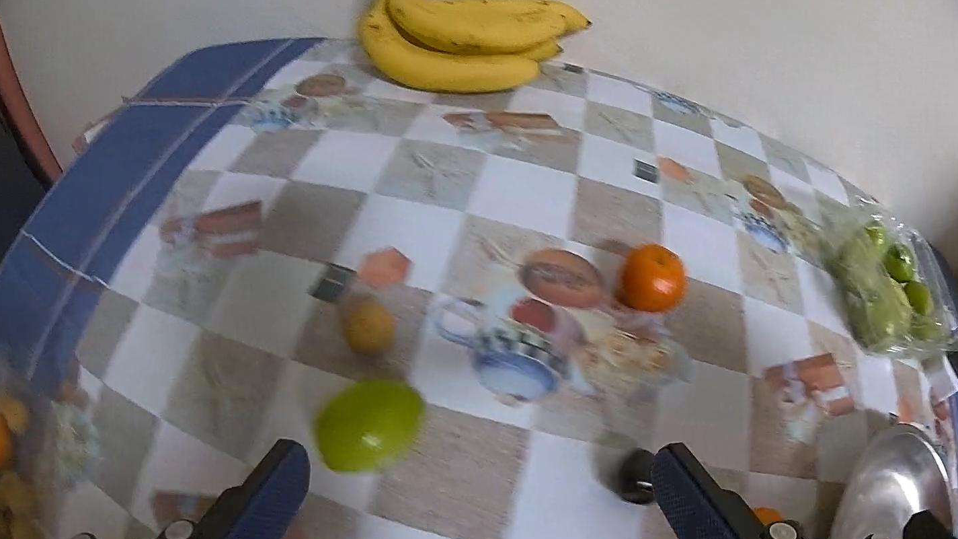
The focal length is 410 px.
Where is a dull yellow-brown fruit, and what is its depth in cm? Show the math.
Position in the image: (367, 323)
Endpoints: (368, 297), (368, 354)
Span in the image = 354 - 297 = 57 px
Physical span: about 2.9 cm
Distance from the camera = focal length * physical span / span in the image = 410 * 2.9 / 57 = 20.9 cm
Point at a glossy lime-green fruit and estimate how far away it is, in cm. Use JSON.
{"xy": [367, 426], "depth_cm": 16.2}
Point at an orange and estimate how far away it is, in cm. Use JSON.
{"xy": [655, 277], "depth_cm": 21.1}
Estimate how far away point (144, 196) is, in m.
0.26
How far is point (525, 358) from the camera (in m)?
0.22
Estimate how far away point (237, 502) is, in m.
0.07
